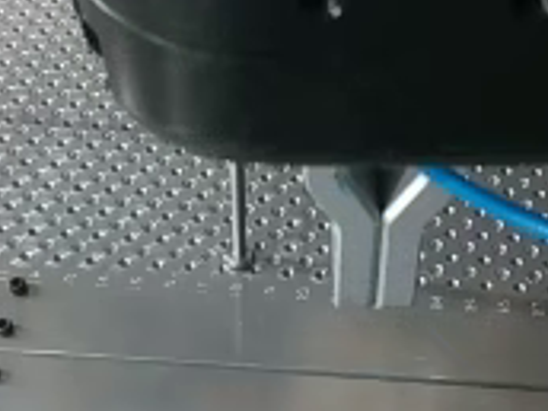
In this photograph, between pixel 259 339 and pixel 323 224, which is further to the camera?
pixel 323 224

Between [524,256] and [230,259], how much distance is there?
0.595 ft

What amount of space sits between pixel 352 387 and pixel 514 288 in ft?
0.41

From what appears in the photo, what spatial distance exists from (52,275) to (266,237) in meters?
0.13

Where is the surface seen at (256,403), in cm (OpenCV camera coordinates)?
(-1.0, 10.7, 52.3)

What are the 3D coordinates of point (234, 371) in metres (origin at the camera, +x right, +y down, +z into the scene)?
(-0.022, 0.092, 0.538)

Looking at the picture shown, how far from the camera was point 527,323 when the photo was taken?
1.839 feet

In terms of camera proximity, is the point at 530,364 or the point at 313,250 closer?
the point at 530,364

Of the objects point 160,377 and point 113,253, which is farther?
point 113,253

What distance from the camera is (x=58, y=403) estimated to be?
52.2 centimetres

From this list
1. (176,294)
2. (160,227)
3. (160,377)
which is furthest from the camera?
(160,227)

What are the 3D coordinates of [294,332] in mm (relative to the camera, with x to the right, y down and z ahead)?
(12, 74, 556)

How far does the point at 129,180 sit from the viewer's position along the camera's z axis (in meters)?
0.64

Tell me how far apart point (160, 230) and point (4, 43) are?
22.9cm

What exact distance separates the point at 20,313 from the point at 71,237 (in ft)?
0.21

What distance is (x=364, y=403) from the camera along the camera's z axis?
523mm

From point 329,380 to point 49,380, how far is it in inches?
6.06

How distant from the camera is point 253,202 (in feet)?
2.05

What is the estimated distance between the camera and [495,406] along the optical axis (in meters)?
0.52

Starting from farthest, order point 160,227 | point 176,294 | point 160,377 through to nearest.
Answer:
point 160,227
point 176,294
point 160,377

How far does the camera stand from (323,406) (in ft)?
1.71

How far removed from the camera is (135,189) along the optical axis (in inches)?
24.94

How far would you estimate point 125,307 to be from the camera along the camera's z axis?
568 millimetres
